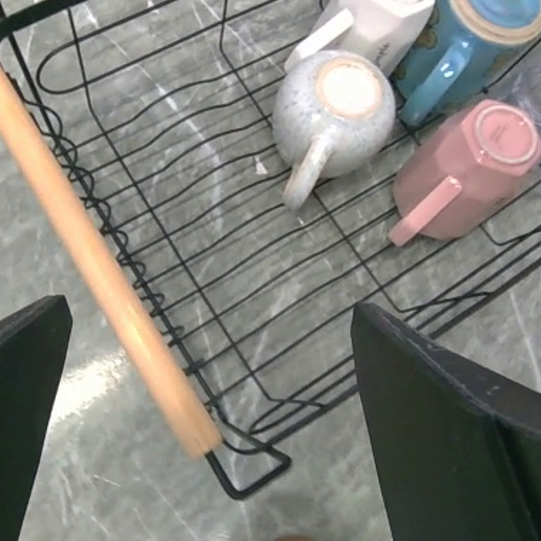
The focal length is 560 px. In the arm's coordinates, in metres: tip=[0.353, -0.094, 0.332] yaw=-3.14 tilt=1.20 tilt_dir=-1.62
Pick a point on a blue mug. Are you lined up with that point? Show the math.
Blue mug: at (491, 3)
Going straight down, the gripper lands at: (186, 362)
Error right in the picture ≈ 0.226 m
Error up in the picture ≈ 0.283 m
Picture right, in the arm's axes = (cos(yaw), sin(yaw)) = (cos(-3.14), sin(-3.14)) = (-1.000, -0.002)
Picture up, in the arm's axes = (-sin(yaw), cos(yaw)) = (0.002, -1.000)
Move = error right × picture right + error up × picture up = 0.226 × (-1.000, -0.002) + 0.283 × (0.002, -1.000) = (-0.225, -0.283) m
Goal = tip + move = (0.353, -0.094) + (-0.225, -0.283) = (0.128, -0.377) m
Distance to move = √((-0.225)² + (-0.283)²) = 0.362 m
Lined up (within 0.02 m)? 0.362 ≥ 0.02, so no
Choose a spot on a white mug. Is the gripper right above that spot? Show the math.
White mug: at (333, 120)
Going straight down, the gripper lands at: (186, 362)
Error right in the picture ≈ 0.106 m
Error up in the picture ≈ 0.190 m
Picture right, in the arm's axes = (cos(yaw), sin(yaw)) = (cos(-3.14), sin(-3.14)) = (-1.000, -0.002)
Picture up, in the arm's axes = (-sin(yaw), cos(yaw)) = (0.002, -1.000)
Move = error right × picture right + error up × picture up = 0.106 × (-1.000, -0.002) + 0.190 × (0.002, -1.000) = (-0.106, -0.190) m
Goal = tip + move = (0.353, -0.094) + (-0.106, -0.190) = (0.247, -0.284) m
Distance to move = √((-0.106)² + (-0.190)²) = 0.218 m
Lined up (within 0.02 m)? 0.218 ≥ 0.02, so no
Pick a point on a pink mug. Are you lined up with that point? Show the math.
Pink mug: at (471, 167)
Going straight down, the gripper lands at: (186, 362)
Error right in the picture ≈ 0.203 m
Error up in the picture ≈ 0.151 m
Picture right, in the arm's axes = (cos(yaw), sin(yaw)) = (cos(-3.14), sin(-3.14)) = (-1.000, -0.002)
Picture up, in the arm's axes = (-sin(yaw), cos(yaw)) = (0.002, -1.000)
Move = error right × picture right + error up × picture up = 0.203 × (-1.000, -0.002) + 0.151 × (0.002, -1.000) = (-0.203, -0.151) m
Goal = tip + move = (0.353, -0.094) + (-0.203, -0.151) = (0.150, -0.245) m
Distance to move = √((-0.203)² + (-0.151)²) = 0.253 m
Lined up (within 0.02 m)? 0.253 ≥ 0.02, so no
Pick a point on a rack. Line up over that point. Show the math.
Rack: at (150, 98)
Going straight down, the gripper lands at: (186, 362)
Error right in the picture ≈ -0.034 m
Error up in the picture ≈ 0.261 m
Picture right, in the arm's axes = (cos(yaw), sin(yaw)) = (cos(-3.14), sin(-3.14)) = (-1.000, -0.002)
Picture up, in the arm's axes = (-sin(yaw), cos(yaw)) = (0.002, -1.000)
Move = error right × picture right + error up × picture up = -0.034 × (-1.000, -0.002) + 0.261 × (0.002, -1.000) = (0.035, -0.261) m
Goal = tip + move = (0.353, -0.094) + (0.035, -0.261) = (0.388, -0.355) m
Distance to move = √(0.035² + (-0.261)²) = 0.263 m
Lined up before the move (within 0.02 m)? 0.263 ≥ 0.02, so no
